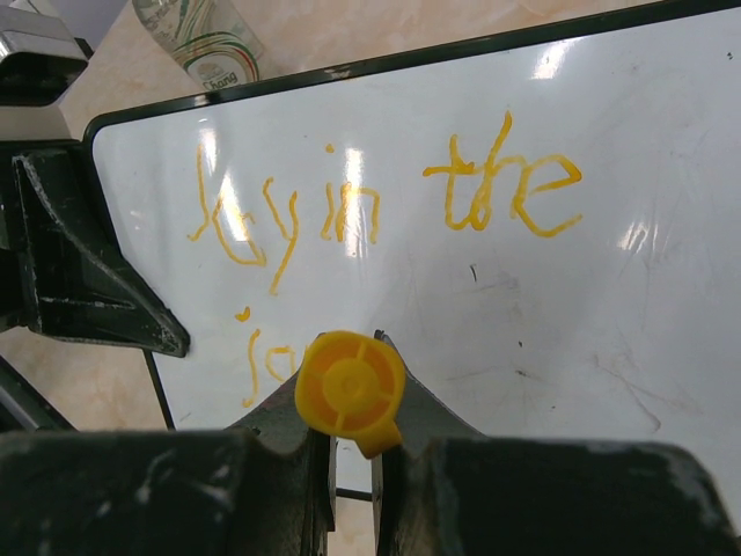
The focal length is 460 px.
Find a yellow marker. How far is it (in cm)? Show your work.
Location: (351, 375)
Edge pixels: (347, 437), (353, 333)
Apparent size = sqrt((353 - 347)^2 + (437 - 333)^2) = 104 px
Physical size: about 1.7 cm
Depth = focal length * physical size / apparent size = 460 * 1.7 / 104 = 7.5 cm
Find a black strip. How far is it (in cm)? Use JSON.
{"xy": [554, 31], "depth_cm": 14.8}
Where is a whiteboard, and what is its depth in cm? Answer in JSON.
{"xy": [534, 225], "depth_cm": 16.8}
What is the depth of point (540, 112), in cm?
15.6
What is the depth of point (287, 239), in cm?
20.6
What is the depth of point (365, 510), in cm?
26.4
